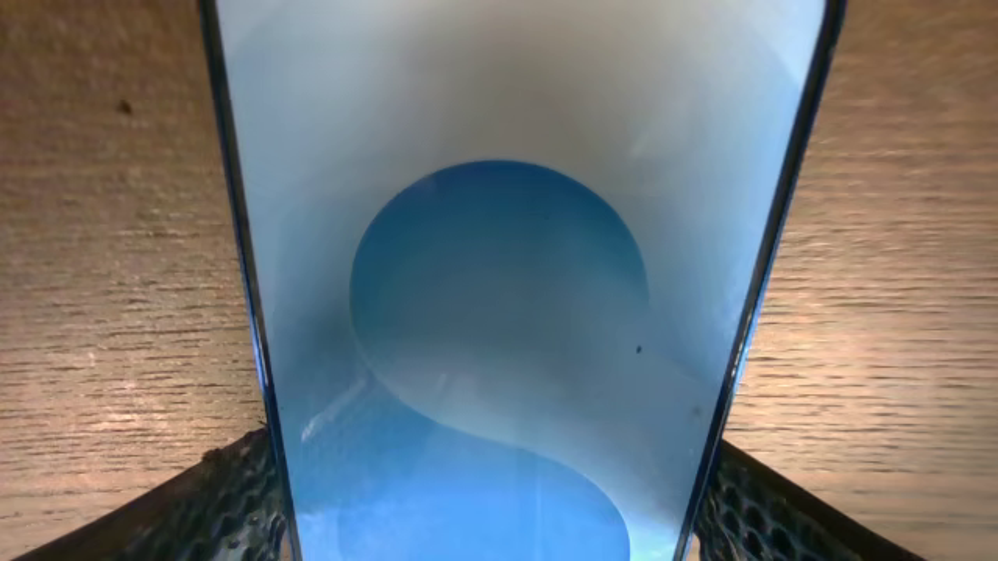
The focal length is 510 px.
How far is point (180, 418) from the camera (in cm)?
10.3
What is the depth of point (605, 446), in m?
0.09
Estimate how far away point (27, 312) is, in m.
0.09
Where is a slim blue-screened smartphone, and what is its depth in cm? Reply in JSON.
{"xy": [515, 161], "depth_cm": 6.8}
